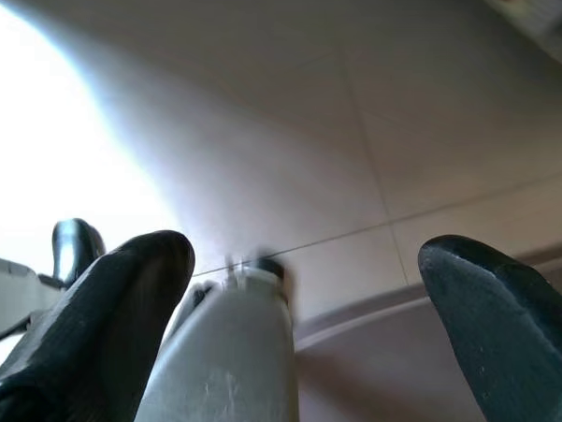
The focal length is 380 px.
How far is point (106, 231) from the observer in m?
0.617

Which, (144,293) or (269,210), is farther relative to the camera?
(269,210)

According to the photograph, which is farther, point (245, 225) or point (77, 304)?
point (245, 225)

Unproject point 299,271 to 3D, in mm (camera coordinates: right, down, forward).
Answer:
(31, 99, 613)

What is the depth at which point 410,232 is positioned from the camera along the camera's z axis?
606mm

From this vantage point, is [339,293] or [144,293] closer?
[144,293]

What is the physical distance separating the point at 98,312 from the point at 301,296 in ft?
1.861

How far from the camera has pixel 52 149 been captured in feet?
2.059

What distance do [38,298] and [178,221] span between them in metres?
0.223

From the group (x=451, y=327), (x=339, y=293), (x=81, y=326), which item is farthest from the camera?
(x=339, y=293)

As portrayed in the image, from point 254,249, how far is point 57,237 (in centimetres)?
32.6

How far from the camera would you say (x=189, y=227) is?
24.33 inches

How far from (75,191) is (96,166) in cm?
5.6

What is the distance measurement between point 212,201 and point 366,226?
9.97 inches

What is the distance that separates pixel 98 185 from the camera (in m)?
0.622

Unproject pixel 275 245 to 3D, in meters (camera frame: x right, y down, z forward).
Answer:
(-0.009, 0.057, 0.614)

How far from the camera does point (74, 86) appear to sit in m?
0.634

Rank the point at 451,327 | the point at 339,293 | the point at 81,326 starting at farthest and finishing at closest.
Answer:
the point at 339,293 → the point at 451,327 → the point at 81,326

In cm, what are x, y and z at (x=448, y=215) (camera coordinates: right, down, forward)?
(27.0, 0.8, 60.7)

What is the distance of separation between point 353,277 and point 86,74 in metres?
0.569

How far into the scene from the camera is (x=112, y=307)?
0.207 ft

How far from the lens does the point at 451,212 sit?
1.992ft

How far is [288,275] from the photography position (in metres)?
0.612
